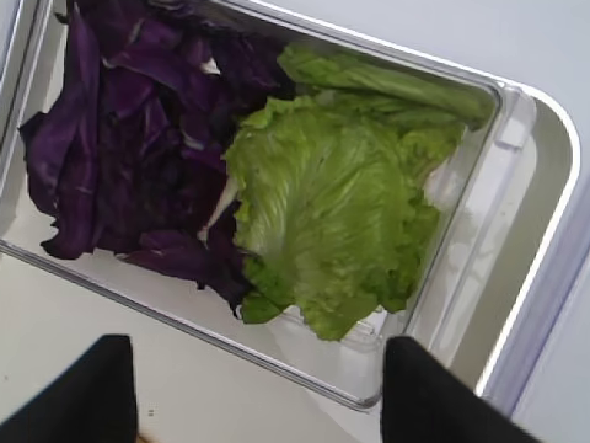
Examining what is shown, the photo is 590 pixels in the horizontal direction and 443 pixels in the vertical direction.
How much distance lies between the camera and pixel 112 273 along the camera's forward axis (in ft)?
1.008

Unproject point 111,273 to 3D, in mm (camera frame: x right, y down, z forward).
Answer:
(-96, 27, 307)

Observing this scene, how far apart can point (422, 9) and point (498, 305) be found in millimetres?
133

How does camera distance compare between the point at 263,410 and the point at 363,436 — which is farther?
the point at 263,410

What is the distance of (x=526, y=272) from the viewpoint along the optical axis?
25.8cm

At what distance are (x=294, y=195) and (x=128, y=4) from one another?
4.45 inches

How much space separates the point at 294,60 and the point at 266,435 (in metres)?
0.183

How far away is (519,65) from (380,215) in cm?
8.9

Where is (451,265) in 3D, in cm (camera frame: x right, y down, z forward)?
(6.4, 1.8, 25.2)

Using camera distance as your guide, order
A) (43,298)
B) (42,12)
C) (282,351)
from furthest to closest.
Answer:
(43,298), (282,351), (42,12)

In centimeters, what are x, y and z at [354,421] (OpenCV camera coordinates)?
(1.0, 3.4, 10.3)

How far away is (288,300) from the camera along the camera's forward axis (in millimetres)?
277

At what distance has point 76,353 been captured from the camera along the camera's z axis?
0.318 metres

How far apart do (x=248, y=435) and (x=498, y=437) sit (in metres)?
0.241

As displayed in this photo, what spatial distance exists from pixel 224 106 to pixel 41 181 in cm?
9.0

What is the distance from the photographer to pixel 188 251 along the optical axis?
276 mm

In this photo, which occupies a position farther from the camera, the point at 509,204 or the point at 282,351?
the point at 282,351

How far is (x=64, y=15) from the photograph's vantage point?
25.8cm

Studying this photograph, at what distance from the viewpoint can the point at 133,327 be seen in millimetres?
309

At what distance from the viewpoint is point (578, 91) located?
26.0 centimetres

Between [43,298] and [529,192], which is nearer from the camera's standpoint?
[529,192]

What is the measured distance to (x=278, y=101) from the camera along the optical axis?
0.241m

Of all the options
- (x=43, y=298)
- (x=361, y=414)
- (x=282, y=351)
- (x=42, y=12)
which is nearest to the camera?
(x=361, y=414)
